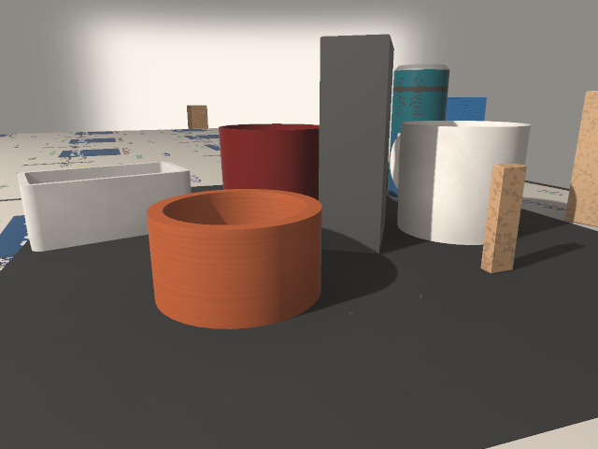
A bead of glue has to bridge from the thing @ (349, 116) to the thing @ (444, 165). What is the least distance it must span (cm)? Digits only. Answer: 0.8
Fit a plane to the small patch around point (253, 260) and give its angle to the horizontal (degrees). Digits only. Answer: 90
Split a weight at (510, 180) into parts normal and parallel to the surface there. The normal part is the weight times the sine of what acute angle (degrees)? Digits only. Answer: 0
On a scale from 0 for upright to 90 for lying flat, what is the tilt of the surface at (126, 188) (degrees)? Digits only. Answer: 0
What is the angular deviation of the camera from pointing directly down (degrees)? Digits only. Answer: 74
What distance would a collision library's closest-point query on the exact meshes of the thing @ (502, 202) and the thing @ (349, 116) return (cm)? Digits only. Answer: 6.5
